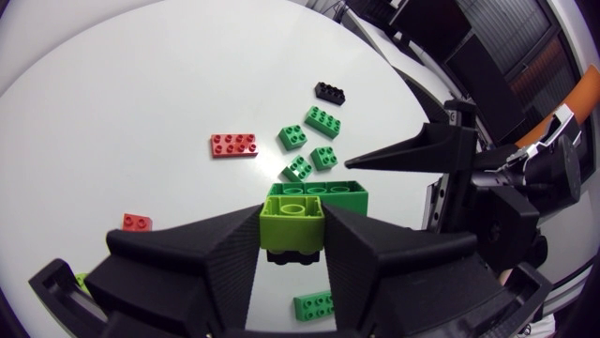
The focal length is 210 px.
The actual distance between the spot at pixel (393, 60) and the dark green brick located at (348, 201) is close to 98.7 centimeters.
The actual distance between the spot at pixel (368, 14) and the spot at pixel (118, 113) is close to 134.4 centimeters.
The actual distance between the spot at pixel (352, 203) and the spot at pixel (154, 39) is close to 45.7 centimeters.
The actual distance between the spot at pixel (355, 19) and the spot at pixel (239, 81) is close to 102.2 centimeters.
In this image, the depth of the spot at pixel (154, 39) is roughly 32.5 centimeters.
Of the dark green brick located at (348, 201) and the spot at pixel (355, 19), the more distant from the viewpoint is the spot at pixel (355, 19).
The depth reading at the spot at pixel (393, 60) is 86.3 centimeters.
